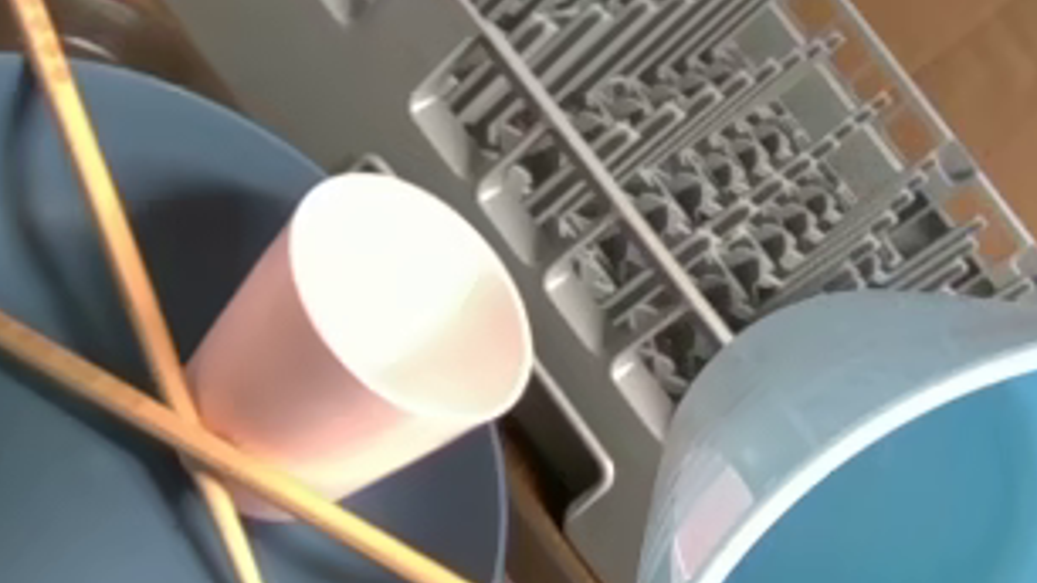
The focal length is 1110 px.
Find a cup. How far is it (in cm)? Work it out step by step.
Position in the image: (384, 323)
Endpoints: (286, 470), (463, 222)
Span in the image = sqrt((463 - 286)**2 + (470 - 222)**2) = 305 px
True span ~ 8.5 cm
Depth = focal length * true span / span in the image = 1110 * 8.5 / 305 = 30.9 cm
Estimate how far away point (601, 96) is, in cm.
60.9
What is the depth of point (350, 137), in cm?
40.5
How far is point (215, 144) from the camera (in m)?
0.34
